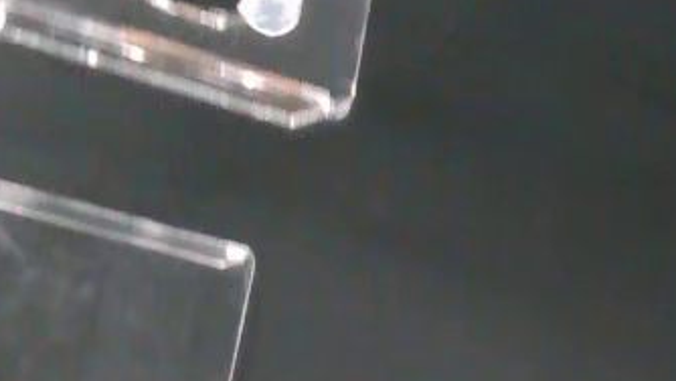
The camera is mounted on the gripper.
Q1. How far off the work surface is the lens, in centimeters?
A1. about 40.6 cm

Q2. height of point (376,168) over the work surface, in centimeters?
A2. about 0.0 cm

